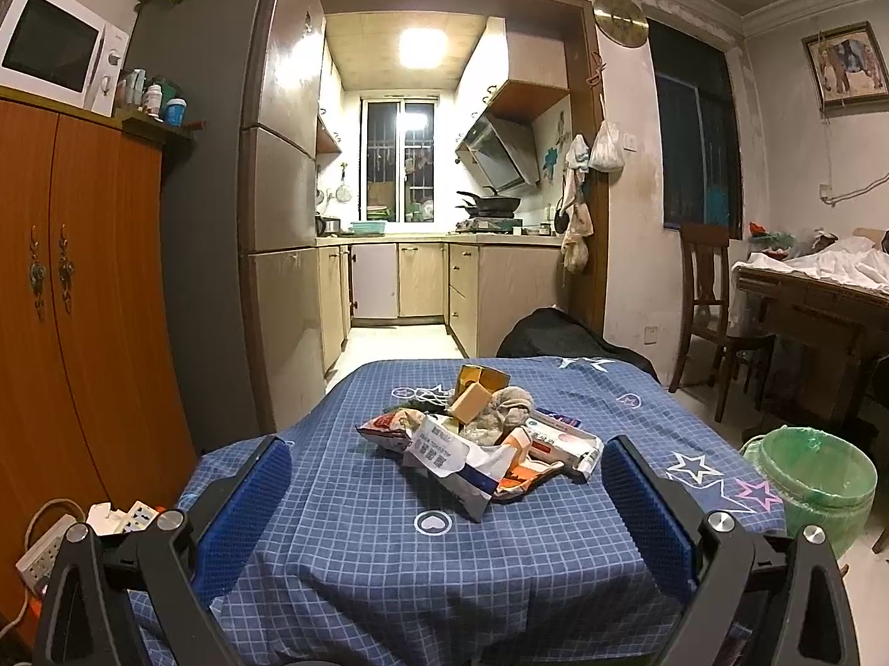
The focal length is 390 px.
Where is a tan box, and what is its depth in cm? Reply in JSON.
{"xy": [473, 400], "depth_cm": 47.8}
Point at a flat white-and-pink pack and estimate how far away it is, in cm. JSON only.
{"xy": [563, 441], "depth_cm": 44.5}
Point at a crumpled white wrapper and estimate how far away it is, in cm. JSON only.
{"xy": [447, 456], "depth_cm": 38.0}
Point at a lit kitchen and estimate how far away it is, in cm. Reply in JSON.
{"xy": [417, 202], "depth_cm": 383.3}
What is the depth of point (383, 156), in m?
3.668
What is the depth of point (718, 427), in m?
1.415
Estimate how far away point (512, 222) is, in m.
2.447
